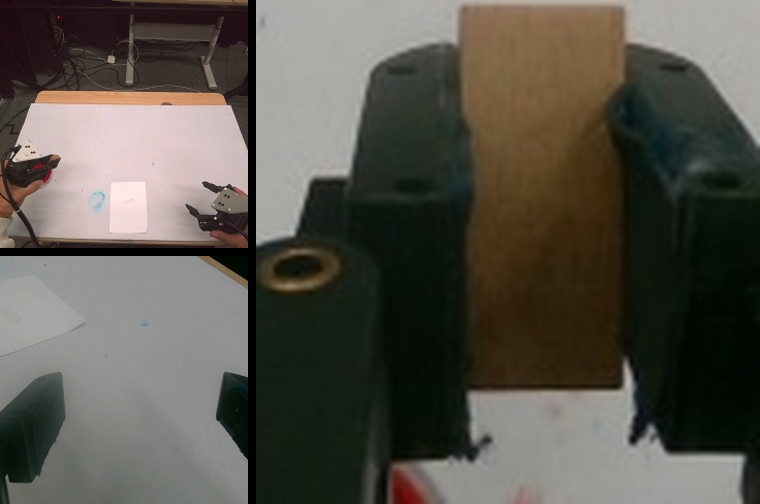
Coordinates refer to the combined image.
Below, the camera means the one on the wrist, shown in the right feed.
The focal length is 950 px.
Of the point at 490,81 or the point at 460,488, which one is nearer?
the point at 490,81

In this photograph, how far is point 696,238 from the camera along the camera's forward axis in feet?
0.264

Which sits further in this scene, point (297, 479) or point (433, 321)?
point (433, 321)

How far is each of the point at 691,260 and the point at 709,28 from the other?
15.8cm

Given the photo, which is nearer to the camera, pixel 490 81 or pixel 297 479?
pixel 297 479

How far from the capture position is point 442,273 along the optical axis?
80 millimetres

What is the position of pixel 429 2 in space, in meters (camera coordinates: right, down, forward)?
(-0.020, -0.063, 0.233)

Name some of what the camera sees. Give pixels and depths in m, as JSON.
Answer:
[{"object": "small brown wooden block", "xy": [547, 190], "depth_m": 0.098}]

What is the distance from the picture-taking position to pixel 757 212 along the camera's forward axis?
0.080 metres

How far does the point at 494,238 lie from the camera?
0.099 meters

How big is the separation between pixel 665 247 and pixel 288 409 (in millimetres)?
37

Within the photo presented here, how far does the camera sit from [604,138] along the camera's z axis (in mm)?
97

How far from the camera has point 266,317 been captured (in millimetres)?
71

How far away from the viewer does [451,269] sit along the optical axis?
81 mm

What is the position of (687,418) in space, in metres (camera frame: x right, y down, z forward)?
(0.016, 0.015, 0.087)

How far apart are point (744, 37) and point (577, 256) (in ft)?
0.469

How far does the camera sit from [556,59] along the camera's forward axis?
0.313ft

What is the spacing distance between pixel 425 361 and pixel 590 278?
25 mm
